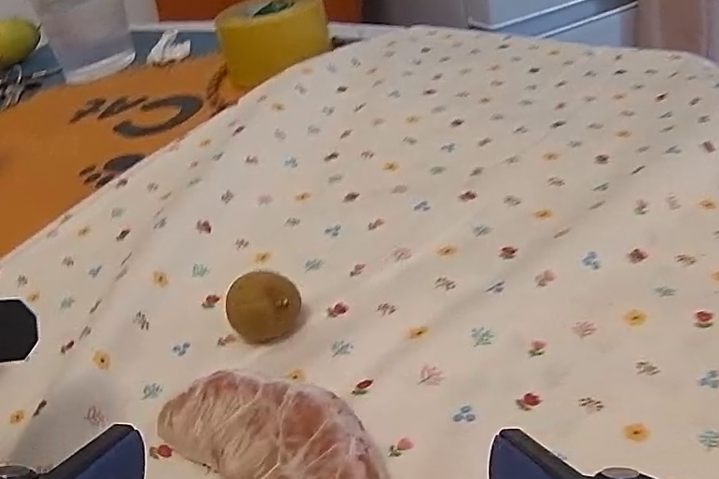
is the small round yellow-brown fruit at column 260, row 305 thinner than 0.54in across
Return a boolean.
false
